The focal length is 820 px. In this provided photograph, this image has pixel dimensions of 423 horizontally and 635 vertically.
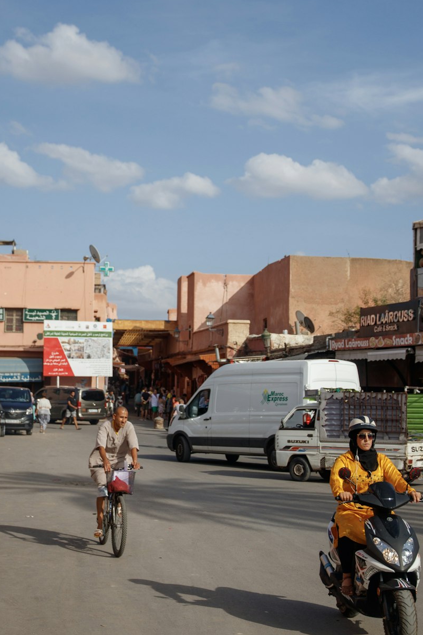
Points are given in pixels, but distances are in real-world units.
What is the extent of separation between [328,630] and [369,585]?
704 mm

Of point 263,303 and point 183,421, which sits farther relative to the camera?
point 263,303

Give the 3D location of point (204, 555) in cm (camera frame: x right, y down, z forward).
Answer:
(-8, 253, 874)

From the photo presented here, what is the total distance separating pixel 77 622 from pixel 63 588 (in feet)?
3.84

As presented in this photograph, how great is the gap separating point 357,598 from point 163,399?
38978 mm

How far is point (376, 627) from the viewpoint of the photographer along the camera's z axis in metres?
6.16

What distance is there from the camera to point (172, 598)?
6.83m

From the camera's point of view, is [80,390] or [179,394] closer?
[80,390]

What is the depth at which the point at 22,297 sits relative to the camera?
2060 inches

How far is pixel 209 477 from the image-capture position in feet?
58.1

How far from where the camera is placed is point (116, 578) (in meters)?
7.59

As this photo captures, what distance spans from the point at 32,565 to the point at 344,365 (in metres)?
13.1

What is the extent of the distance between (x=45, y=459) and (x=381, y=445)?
29.6 feet

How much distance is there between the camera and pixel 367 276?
4122cm

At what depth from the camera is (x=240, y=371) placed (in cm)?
2116

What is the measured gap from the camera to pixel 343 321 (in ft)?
131

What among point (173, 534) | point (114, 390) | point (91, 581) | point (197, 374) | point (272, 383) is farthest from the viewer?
point (114, 390)

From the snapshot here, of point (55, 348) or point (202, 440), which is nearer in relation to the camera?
point (202, 440)

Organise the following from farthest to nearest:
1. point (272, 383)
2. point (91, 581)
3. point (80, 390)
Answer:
point (80, 390) → point (272, 383) → point (91, 581)

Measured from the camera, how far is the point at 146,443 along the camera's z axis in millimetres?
29019

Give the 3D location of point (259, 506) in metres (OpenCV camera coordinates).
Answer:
(0.76, 2.96, 12.86)

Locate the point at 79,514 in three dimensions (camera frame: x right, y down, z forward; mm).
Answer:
(-1879, 2801, 11690)

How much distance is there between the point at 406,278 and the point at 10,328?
81.7 feet
